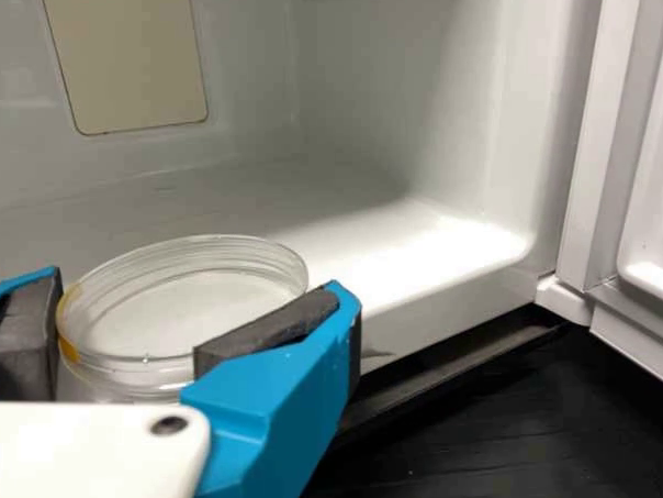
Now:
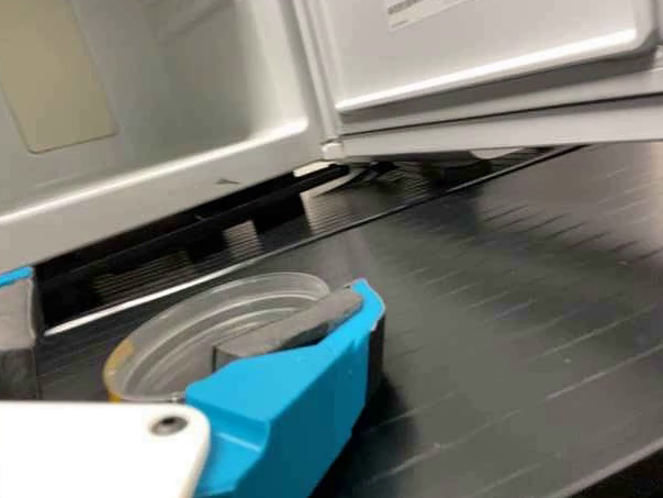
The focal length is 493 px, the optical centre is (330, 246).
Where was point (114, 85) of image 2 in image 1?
[217, 49]
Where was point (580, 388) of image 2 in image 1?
out of view
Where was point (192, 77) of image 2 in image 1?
[332, 65]
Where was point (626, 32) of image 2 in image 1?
out of view
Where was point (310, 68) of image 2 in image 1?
[578, 156]
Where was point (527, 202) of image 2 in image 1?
out of view
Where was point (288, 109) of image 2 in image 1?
[499, 203]
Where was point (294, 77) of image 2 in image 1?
[541, 164]
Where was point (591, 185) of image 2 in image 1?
out of view
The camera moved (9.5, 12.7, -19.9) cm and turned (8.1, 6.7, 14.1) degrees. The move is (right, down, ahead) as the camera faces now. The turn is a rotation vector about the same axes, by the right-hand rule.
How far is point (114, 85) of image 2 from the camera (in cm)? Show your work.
Same point in image 1: (217, 49)
Lens distortion: small
With the camera's turn undone = (217, 49) rotated by (-8.1, -6.7, -14.1) degrees = (124, 159)
Shift in y = 159 - 85 = 74 px
Pixels from centre = 159 - 246 = -87 px
Depth = (focal length * move down - pixels from centre * move ahead) / shift = (493 * 12.7 - (-87) * (-19.9)) / 74 = (6261.1 - 1731.3) / 74 = 4529.8 / 74 = 61.2 cm
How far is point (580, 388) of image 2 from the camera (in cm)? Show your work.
Same point in image 1: out of view, so can't triangulate
Depth by eye: about 13.2 cm
